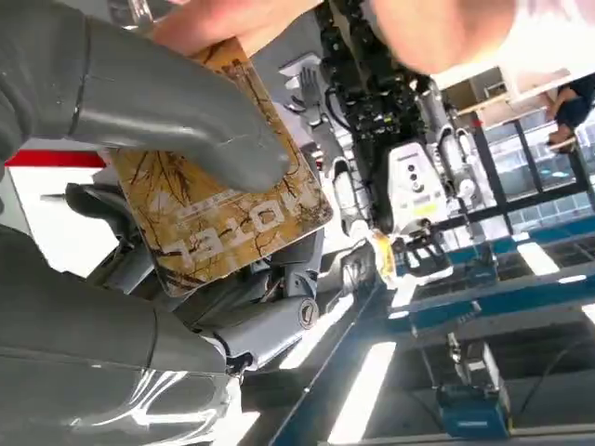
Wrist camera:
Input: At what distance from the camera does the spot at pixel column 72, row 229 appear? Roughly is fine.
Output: That's 322 cm.
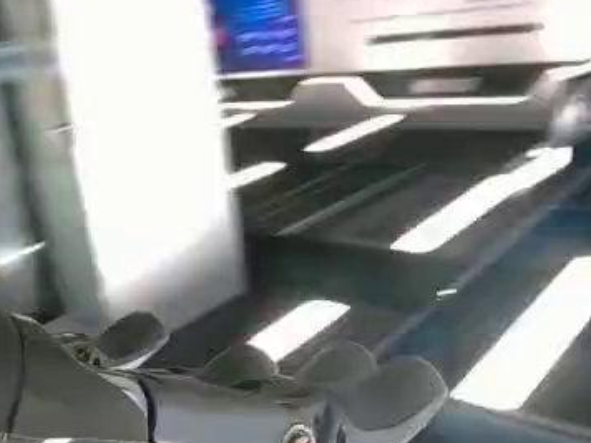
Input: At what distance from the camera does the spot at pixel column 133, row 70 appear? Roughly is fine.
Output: That's 342 cm.
